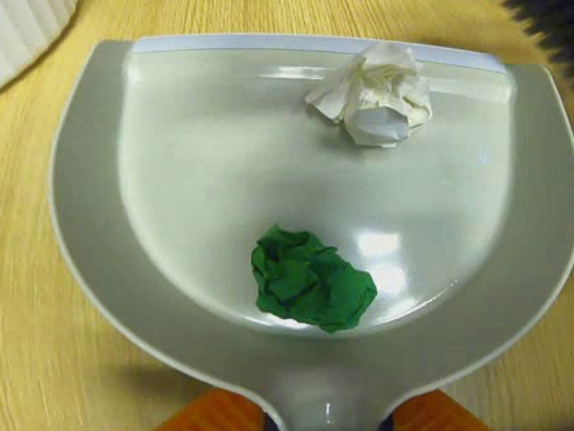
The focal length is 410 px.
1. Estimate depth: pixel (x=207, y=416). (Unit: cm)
Around 10 cm
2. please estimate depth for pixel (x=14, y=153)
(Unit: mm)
Around 198 mm
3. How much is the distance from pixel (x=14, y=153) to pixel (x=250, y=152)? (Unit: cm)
Around 15 cm
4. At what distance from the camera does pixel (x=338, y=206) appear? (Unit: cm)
Around 17 cm
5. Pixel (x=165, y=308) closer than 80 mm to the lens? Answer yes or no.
No
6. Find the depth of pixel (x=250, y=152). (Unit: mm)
Around 170 mm
